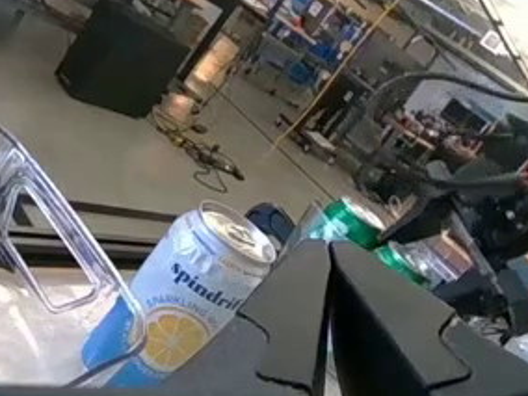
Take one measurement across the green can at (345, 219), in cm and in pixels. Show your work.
Real span ~ 5.7 cm
Endpoints: (326, 210), (378, 236)
Span in the image = sqrt((378 - 326)**2 + (236 - 210)**2) = 58 px
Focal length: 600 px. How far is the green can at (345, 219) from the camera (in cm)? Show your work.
Distance = focal length * real span / span in the image = 600 * 5.7 / 58 = 59.0 cm
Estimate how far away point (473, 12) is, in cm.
459.0
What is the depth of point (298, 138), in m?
4.850
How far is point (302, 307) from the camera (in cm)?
7.6
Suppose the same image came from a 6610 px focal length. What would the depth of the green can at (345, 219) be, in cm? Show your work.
Distance = focal length * real span / span in the image = 6610 * 5.7 / 58 = 649.6 cm
